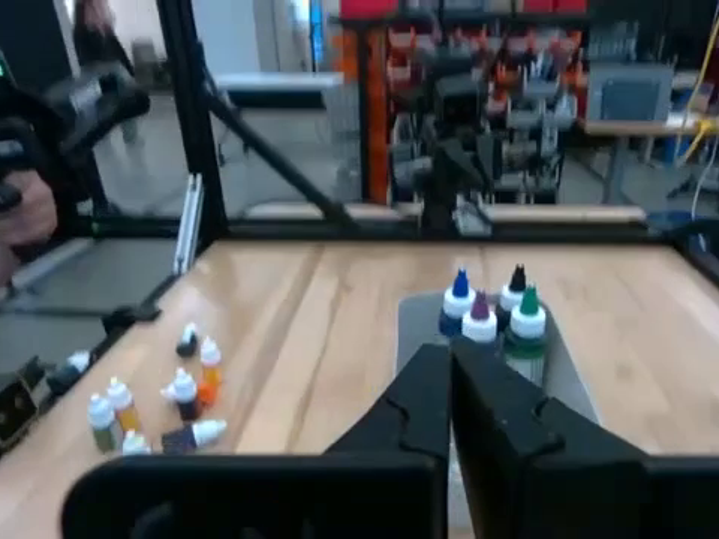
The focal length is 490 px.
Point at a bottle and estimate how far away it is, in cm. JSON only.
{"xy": [523, 346], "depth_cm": 38.7}
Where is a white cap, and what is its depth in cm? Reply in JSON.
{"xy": [101, 409], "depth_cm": 37.6}
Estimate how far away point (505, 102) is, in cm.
212.2
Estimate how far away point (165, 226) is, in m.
0.782
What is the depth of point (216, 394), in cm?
44.4
